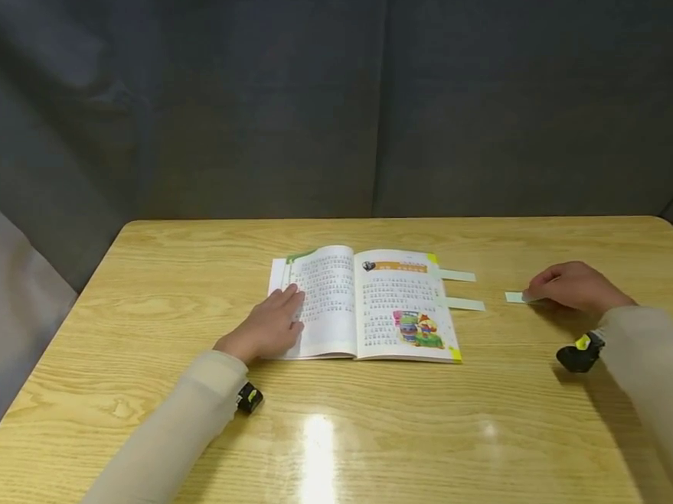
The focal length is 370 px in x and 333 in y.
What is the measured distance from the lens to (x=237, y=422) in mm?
461

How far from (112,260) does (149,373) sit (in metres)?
0.293

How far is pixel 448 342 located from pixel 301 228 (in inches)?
13.53

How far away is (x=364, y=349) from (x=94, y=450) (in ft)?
1.223

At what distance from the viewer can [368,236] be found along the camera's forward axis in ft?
2.228

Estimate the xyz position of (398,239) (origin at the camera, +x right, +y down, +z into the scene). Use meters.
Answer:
(0.107, -0.025, 0.671)

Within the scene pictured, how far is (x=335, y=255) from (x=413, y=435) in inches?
11.79

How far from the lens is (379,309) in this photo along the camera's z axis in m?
0.545

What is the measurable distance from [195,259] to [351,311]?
0.324 m

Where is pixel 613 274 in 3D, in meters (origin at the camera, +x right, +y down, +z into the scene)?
(0.408, 0.038, 0.604)

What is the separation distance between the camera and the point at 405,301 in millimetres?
555

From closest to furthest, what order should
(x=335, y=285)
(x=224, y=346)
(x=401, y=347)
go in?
1. (x=224, y=346)
2. (x=401, y=347)
3. (x=335, y=285)

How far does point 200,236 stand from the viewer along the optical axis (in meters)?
0.714

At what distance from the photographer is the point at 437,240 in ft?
2.188

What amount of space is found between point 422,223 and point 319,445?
443mm

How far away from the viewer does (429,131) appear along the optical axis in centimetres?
62.6

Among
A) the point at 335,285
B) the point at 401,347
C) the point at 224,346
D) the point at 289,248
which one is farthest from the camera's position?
the point at 289,248

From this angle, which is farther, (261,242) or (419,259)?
(261,242)

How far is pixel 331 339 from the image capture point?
520 mm

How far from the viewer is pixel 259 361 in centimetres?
52.1

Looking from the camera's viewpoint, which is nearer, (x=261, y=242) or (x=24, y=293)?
(x=24, y=293)

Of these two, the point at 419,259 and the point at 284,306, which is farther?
the point at 419,259

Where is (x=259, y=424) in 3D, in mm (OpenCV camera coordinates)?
(-96, 240, 457)
